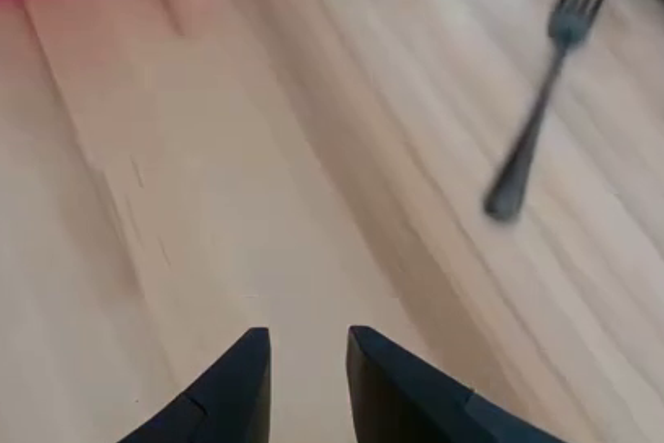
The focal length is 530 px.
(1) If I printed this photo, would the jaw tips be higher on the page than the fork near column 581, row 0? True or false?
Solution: False.
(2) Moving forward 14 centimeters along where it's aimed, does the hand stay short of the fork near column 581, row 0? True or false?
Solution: True.
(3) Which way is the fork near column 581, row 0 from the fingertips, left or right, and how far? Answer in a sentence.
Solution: The lateral move that lines the hand up with the fork near column 581, row 0 is 19.7 centimeters right.
